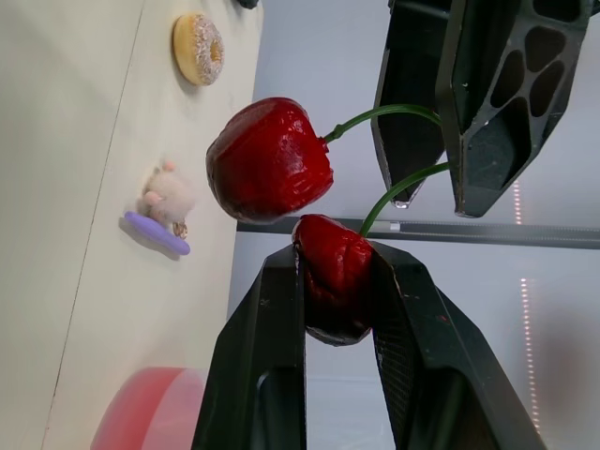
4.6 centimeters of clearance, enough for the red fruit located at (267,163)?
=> yes
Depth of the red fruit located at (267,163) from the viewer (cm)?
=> around 8.4 centimeters
